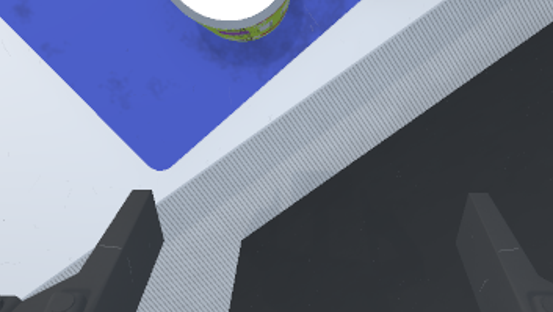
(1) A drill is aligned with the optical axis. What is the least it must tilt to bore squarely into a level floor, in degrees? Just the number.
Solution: 11
